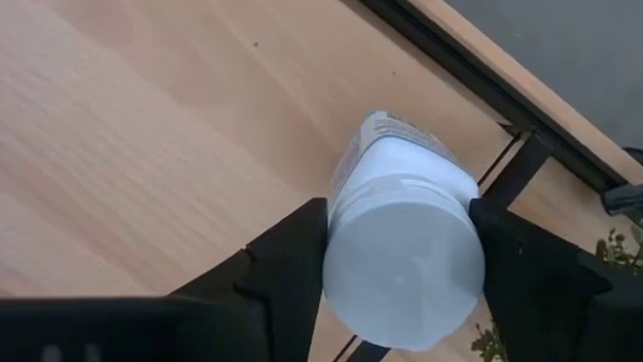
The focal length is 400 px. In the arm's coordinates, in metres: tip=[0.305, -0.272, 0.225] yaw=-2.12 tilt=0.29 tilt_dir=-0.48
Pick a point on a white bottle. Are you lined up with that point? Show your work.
White bottle: pixel (405, 260)
Going straight down, the gripper lands at: (403, 212)
Offset right in the image ≈ -0.001 m
Offset up in the image ≈ -0.005 m
Image right, in the arm's axes = (cos(yaw), sin(yaw)) = (cos(-2.12), sin(-2.12)) = (-0.522, -0.853)
Image up, in the arm's axes = (-sin(yaw), cos(yaw)) = (0.853, -0.522)
Move = offset right · image right + offset up · image up = -0.001 · (-0.522, -0.853) + (-0.005) · (0.853, -0.522) = (-0.004, 0.003) m
New position = tip + move = (0.305, -0.272) + (-0.004, 0.003) = (0.301, -0.269) m
Distance to move = √((-0.004)² + 0.003²) = 0.005 m
Lined up (within 0.02 m)? 0.005 < 0.02, so yes
